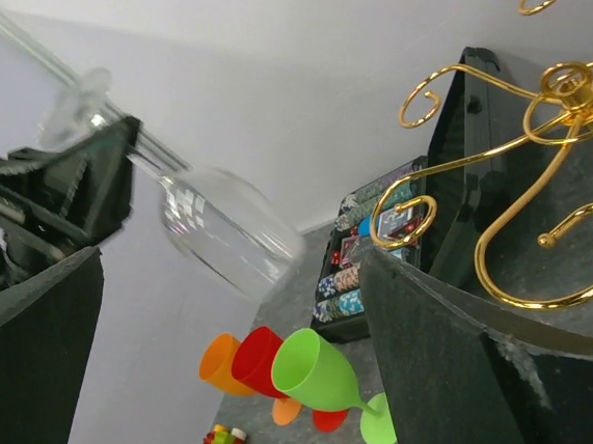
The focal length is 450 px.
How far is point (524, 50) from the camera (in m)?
0.64
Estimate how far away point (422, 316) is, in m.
0.10
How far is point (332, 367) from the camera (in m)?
0.52
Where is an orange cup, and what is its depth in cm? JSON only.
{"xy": [214, 368], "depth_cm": 70.8}
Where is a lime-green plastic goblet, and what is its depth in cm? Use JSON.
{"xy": [313, 372], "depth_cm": 50.9}
